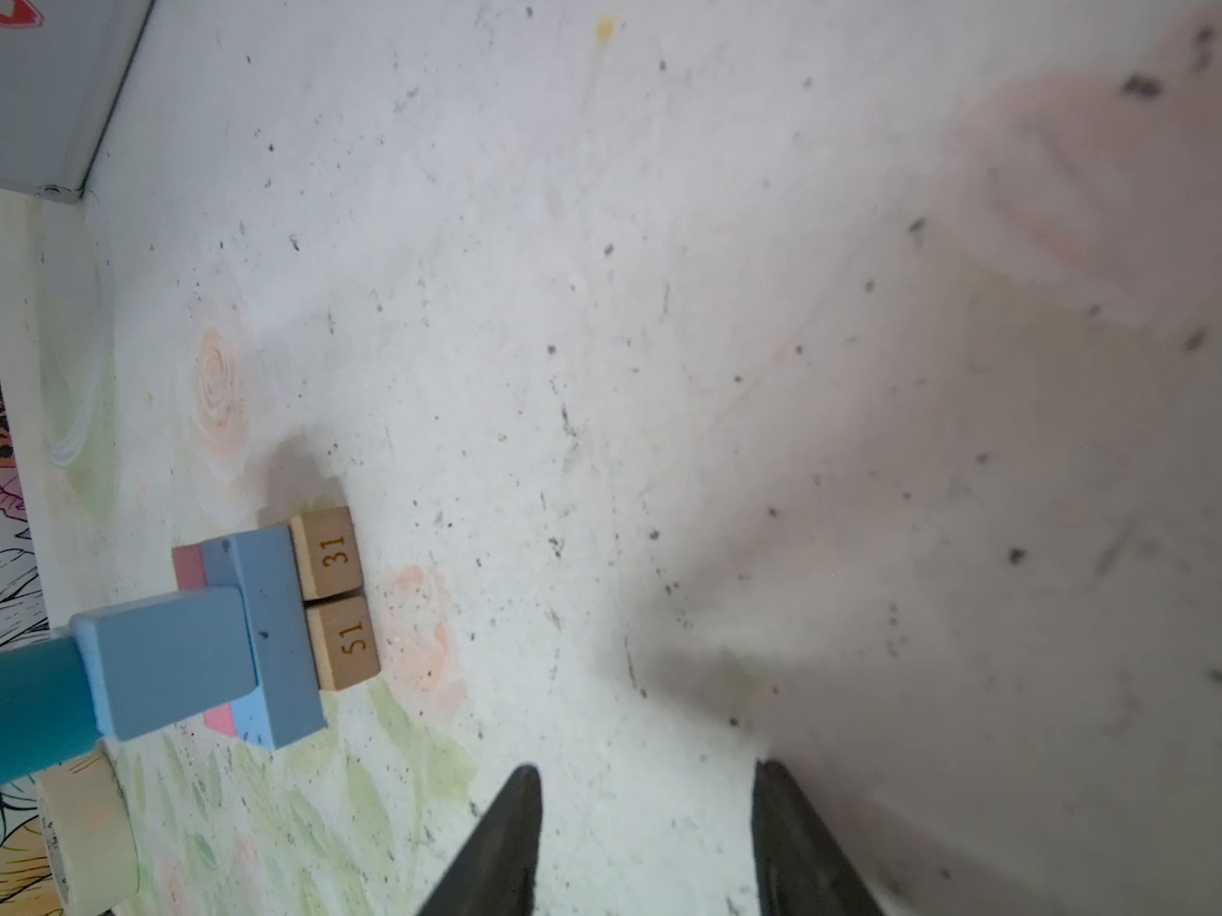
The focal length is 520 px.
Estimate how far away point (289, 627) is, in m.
0.16
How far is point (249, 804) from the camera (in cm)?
25.7
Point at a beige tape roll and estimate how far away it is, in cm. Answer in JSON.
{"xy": [82, 807], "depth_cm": 40.6}
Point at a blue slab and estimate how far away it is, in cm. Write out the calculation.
Location: (249, 560)
Opposite edges: (243, 533), (284, 745)
Span in pixels = √((284 - 243)² + (745 - 533)²) = 216 px
Real span ≈ 5.9 cm
Depth = focal length · real span / span in pixels = 520 · 5.9 / 216 = 14.2 cm
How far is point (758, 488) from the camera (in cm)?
9.1
